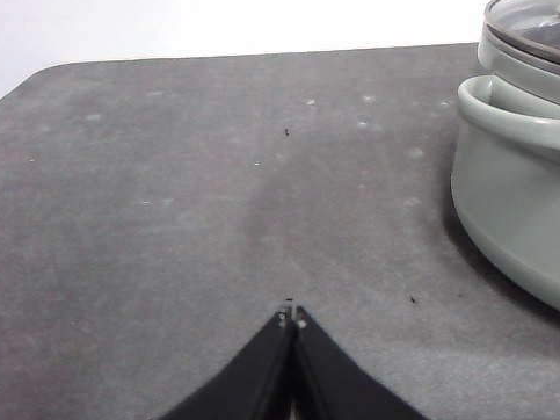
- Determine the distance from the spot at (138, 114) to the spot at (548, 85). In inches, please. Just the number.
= 17.9
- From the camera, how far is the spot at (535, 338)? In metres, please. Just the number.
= 0.274
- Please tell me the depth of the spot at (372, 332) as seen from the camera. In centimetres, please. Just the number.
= 28.7
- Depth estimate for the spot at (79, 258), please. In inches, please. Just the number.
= 14.4
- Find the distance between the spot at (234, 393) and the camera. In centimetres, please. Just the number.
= 8.7
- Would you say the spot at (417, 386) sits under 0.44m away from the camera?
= Yep.
